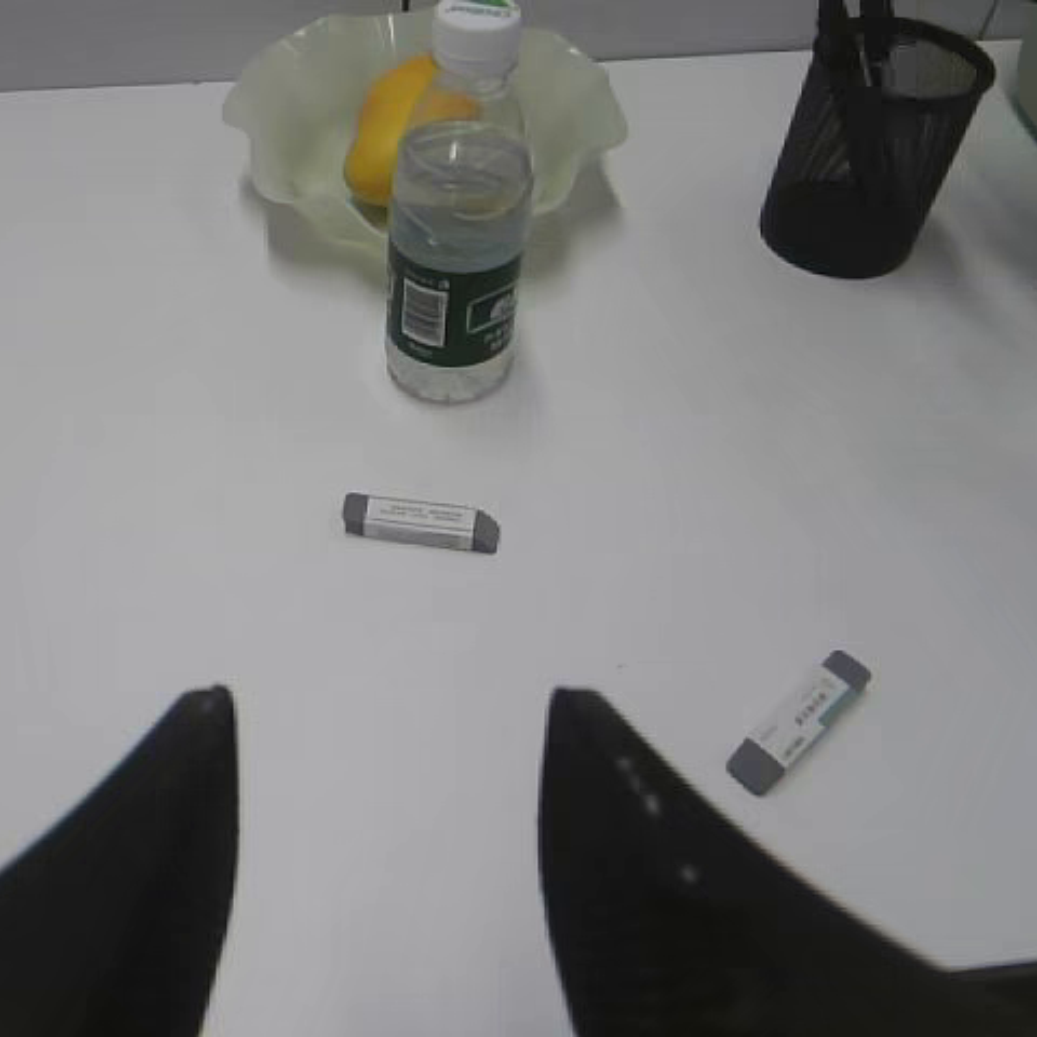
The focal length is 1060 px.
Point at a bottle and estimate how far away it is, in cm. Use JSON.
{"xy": [461, 182], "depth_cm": 41.1}
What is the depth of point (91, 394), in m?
0.50
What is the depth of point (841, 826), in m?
0.36
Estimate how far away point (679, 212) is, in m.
0.59
